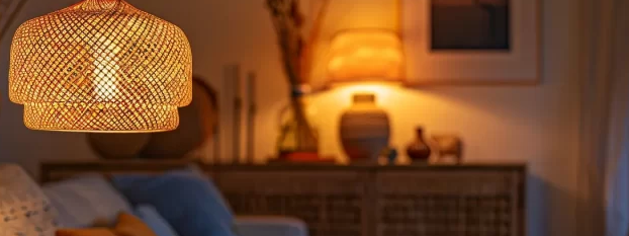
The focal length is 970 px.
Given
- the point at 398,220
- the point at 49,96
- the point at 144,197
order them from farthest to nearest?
1. the point at 398,220
2. the point at 144,197
3. the point at 49,96

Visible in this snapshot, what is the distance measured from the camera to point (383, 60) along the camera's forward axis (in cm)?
441

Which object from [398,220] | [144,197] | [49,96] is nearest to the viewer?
[49,96]

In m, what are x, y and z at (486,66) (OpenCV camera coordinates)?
(0.82, -0.25, 4.64)

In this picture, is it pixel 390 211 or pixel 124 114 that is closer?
pixel 124 114

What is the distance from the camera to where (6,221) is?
90.3 inches

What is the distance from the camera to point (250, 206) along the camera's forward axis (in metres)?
4.32

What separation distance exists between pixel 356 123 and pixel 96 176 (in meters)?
1.44

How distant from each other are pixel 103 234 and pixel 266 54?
235cm

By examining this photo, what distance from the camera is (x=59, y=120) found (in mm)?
1926

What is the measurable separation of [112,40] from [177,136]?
2.55 metres

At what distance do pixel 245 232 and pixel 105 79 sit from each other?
1.97 meters

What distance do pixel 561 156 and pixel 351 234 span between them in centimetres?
112

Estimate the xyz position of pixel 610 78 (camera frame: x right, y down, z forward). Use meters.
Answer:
(1.38, -0.18, 4.53)

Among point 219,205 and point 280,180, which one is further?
point 280,180

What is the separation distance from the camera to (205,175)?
4.01 metres

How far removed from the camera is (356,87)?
4715mm

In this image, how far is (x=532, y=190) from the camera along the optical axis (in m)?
4.66

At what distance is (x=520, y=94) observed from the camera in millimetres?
4648

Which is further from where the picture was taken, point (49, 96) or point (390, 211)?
point (390, 211)

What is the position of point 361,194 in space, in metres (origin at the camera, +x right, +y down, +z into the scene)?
(0.21, 0.34, 4.27)

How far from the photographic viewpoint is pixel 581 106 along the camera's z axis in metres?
4.59

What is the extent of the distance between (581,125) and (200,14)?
1.89 metres
